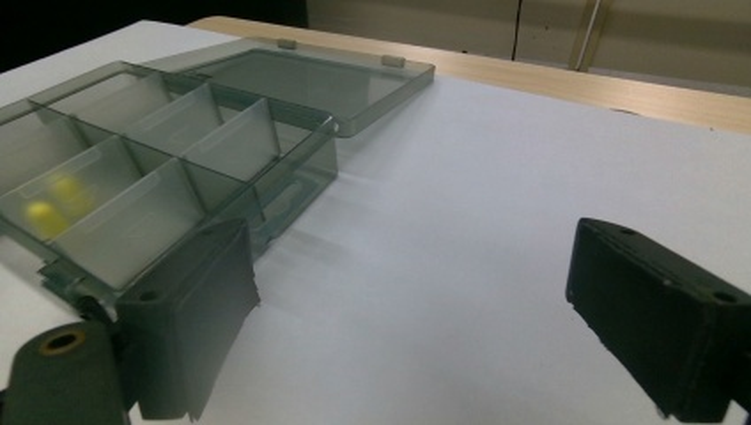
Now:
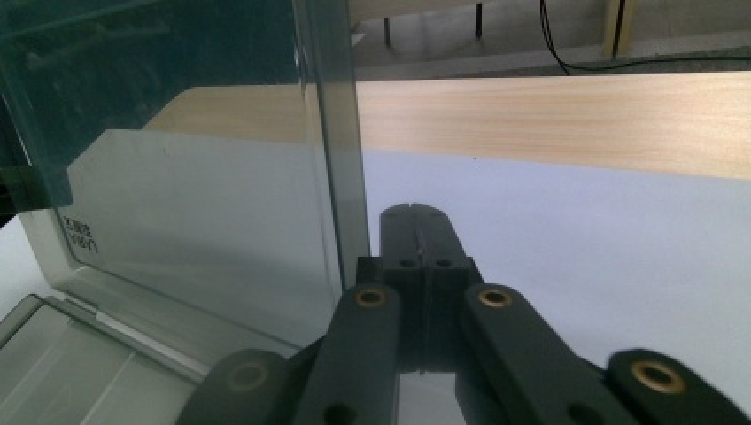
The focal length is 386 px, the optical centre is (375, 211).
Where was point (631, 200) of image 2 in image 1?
[508, 100]
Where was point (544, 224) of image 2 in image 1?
[458, 102]
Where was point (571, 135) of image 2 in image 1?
[490, 84]
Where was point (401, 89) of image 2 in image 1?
[388, 45]
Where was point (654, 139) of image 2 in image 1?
[536, 93]
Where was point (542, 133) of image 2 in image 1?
[474, 81]
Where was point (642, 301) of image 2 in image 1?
[497, 134]
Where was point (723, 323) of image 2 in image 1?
[531, 143]
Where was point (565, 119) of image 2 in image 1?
[490, 77]
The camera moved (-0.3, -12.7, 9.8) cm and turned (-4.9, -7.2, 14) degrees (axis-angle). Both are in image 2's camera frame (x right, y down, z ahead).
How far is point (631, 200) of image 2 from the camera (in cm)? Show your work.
Same point in image 1: (508, 100)
Lens distortion: small
Without the rotation = (508, 100) rotated by (4.9, 7.2, -14) degrees = (532, 19)
Parallax in y = 19 - 200 = -181 px
Pixels from centre = 19 - 211 = -192 px
Depth = (focal length × move down - pixels from centre × move ahead) / parallax = (386 × (-12.7) - (-192) × 9.8) / (-181) = (-4902.2 - (-1881.6)) / (-181) = -3020.6 / (-181) = 16.7 cm
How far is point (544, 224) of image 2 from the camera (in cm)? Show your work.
Same point in image 1: (458, 102)
Lens distortion: small
Without the rotation = (458, 102) rotated by (4.9, 7.2, -14) degrees = (478, 37)
Parallax in y = 37 - 224 = -187 px
Pixels from centre = 37 - 211 = -174 px
Depth = (focal length × move down - pixels from centre × move ahead) / parallax = (386 × (-12.7) - (-174) × 9.8) / (-187) = (-4902.2 - (-1705.2)) / (-187) = -3197 / (-187) = 17.1 cm
